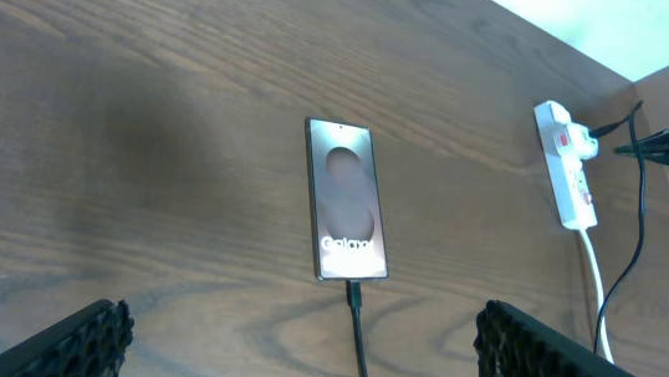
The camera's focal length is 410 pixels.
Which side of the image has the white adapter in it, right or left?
right

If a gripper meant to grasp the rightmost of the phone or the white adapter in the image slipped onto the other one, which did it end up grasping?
the phone

